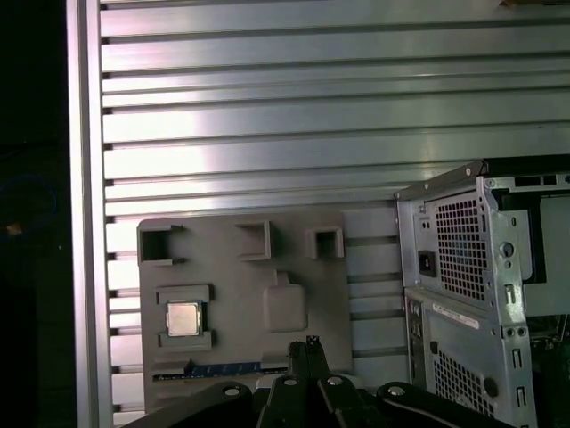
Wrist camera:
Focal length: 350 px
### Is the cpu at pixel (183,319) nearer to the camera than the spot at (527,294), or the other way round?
The spot at (527,294).

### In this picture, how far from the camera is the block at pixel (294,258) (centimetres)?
37.5 centimetres.

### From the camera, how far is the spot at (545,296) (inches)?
8.8 inches.

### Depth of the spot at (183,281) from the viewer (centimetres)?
37.1 centimetres.

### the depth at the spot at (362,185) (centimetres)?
38.7 centimetres.

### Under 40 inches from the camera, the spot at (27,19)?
Nope.

